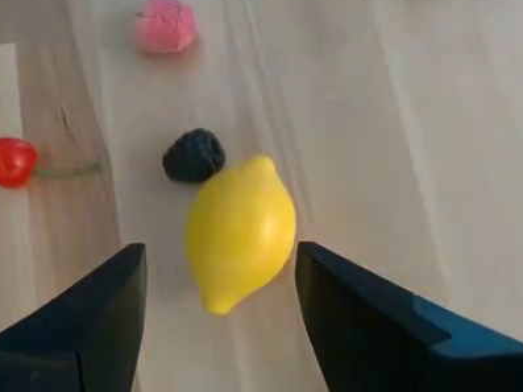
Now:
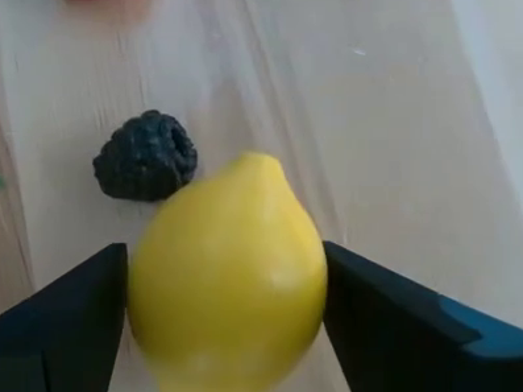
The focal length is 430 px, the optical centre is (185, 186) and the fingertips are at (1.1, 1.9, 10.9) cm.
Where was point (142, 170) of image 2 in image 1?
[193, 165]
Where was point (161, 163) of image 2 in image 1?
[204, 159]
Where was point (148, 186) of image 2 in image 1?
[196, 174]
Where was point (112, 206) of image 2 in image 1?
[171, 186]
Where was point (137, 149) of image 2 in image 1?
[191, 151]
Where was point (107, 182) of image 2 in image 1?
[171, 171]
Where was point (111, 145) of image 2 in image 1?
[174, 148]
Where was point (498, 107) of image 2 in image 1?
[414, 136]
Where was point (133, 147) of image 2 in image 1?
[189, 150]
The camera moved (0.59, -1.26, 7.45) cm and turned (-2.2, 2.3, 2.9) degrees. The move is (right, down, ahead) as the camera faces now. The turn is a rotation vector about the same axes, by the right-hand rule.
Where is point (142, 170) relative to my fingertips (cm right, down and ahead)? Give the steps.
In image 1: (193, 165)
Lens distortion: small
Without the rotation = (193, 165) rotated by (2.2, -2.3, -2.9) degrees = (174, 148)
Shift in x = 174 − 142 = 32 px
Pixels from centre = 174 − 185 = -11 px
Depth = (focal length × move right − pixels from centre × move ahead) / shift = (430 × 0.59 − (-11) × 7.45) / 32 = (253.7 − (-81.95)) / 32 = 335.65 / 32 = 10.5 cm
Right of the camera = (x − centre x) × depth / focal length = (142 − 185) × 10.5 / 430 = -1.1 cm
Down from the camera = (y − centre y) × depth / focal length = (170 − 186) × 10.5 / 430 = -0.4 cm
From the fingertips = (right, down, depth) − fingertips = (-1.1, -0.4, 10.5) − (1.1, 1.9, 10.9) = (-2.2, -2.3, -0.4) cm
Between the fingers? no
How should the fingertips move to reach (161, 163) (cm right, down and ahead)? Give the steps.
In image 1: (204, 159)
Lens distortion: small
Without the rotation = (204, 159) rotated by (2.2, -2.3, -2.9) degrees = (185, 142)
Shift in x = 185 − 161 = 24 px
Pixels from centre = 185 − 185 = 0 px
Depth = (focal length × move right − pixels from centre × move ahead) / shift = (430 × 0.59 − 0 × 7.45) / 24 = (253.7 − 0) / 24 = 253.7 / 24 = 10.6 cm
Right of the camera = (x − centre x) × depth / focal length = (161 − 185) × 10.6 / 430 = -0.6 cm
Down from the camera = (y − centre y) × depth / focal length = (163 − 186) × 10.6 / 430 = -0.6 cm
From the fingertips = (right, down, depth) − fingertips = (-0.6, -0.6, 10.6) − (1.1, 1.9, 10.9) = (-1.7, -2.5, -0.3) cm
Between the fingers? no
